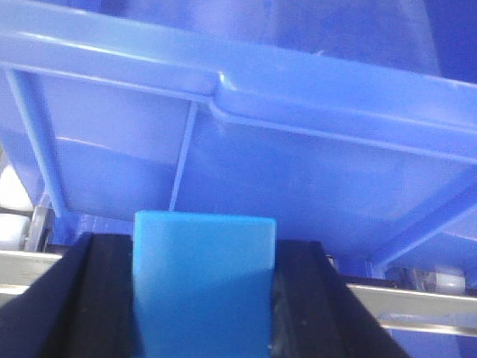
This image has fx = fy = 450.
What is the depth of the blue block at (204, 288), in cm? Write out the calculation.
Physical span ≈ 3.2 cm
Edges: (133, 285), (270, 291)
Span in pixels = sqrt((270 - 133)^2 + (291 - 285)^2) = 137 px
Distance from the camera = focal length * physical span / span in pixels = 450 * 3.2 / 137 = 10.5 cm
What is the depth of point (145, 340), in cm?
10.3
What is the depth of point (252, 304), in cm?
10.4
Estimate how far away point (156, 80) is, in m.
0.15
